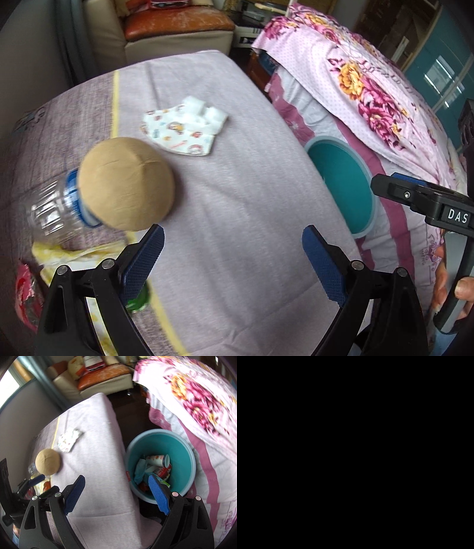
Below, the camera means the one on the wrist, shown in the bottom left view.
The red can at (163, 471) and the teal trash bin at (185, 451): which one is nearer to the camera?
teal trash bin
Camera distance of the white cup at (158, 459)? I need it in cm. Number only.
36.5
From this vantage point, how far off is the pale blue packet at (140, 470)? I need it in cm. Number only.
37.0
